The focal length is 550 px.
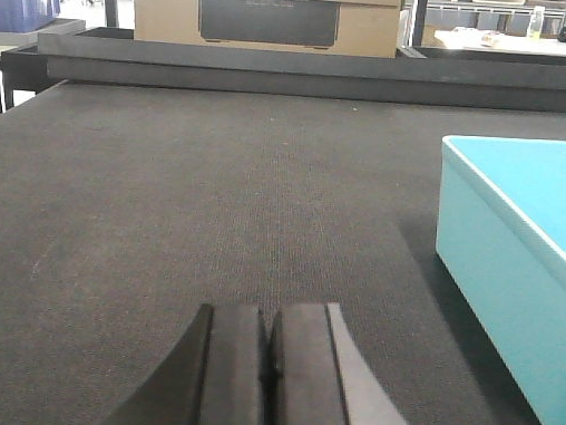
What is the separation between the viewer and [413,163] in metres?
0.697

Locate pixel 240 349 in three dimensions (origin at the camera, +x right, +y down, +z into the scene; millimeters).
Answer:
(-7, 22, 90)

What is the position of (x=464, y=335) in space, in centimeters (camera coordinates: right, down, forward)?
(12.0, 8.1, 37.9)

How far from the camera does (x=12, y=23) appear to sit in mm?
1464

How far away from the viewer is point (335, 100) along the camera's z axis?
0.960m

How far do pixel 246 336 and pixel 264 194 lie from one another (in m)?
0.481

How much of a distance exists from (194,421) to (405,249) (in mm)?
425

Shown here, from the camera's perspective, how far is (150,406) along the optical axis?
8.0cm

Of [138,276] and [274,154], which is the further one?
[274,154]

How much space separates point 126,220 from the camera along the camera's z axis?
0.495 meters

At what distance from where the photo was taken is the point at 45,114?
78.3 centimetres

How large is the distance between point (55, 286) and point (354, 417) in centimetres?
36.2

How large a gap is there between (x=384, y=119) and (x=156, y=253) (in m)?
0.535

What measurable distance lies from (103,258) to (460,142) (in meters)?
0.306

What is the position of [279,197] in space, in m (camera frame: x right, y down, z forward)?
(-0.004, -0.015, 0.566)

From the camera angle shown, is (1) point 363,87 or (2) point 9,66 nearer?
(1) point 363,87

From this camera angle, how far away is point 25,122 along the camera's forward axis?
744mm

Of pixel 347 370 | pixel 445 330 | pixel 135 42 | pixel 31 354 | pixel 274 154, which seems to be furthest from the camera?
pixel 135 42

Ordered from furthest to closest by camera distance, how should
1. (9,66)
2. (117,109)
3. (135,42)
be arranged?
(9,66)
(135,42)
(117,109)

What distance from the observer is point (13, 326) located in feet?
1.149

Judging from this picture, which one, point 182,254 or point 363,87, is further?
point 363,87

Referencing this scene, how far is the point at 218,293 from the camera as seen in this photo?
0.401m

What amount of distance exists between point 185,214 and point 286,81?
51.7 cm
